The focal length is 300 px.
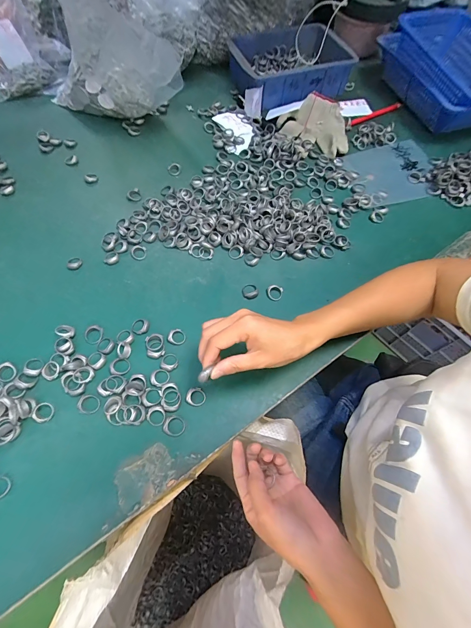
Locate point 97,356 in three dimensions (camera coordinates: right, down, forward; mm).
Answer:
(-179, 55, 393)

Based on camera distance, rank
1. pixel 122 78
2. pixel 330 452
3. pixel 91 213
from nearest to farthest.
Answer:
pixel 330 452
pixel 91 213
pixel 122 78

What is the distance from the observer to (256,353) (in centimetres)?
31.6

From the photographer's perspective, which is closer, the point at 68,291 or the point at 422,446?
the point at 422,446

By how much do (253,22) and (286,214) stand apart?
570 mm

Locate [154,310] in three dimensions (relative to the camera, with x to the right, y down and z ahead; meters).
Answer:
(-0.116, -0.006, 0.435)

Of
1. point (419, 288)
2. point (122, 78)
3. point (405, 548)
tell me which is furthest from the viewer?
point (122, 78)

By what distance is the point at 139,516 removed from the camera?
32.6 centimetres

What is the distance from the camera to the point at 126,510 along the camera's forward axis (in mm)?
323

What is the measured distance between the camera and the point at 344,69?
0.651 metres

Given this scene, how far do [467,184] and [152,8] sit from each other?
29.40 inches

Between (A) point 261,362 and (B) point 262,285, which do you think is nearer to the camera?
(A) point 261,362

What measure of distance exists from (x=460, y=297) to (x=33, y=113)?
33.11 inches

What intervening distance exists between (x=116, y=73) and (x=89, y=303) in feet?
1.518

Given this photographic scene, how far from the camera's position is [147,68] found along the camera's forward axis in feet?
1.827

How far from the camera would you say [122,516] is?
0.320m

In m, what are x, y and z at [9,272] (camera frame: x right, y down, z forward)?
(-0.343, -0.063, 0.459)

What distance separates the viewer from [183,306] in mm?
438

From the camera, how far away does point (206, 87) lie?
29.97 inches

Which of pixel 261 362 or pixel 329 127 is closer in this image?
pixel 261 362

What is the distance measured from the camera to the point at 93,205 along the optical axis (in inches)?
20.63

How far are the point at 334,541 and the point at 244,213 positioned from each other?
1.454 feet

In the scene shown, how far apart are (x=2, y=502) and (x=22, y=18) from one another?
37.89 inches
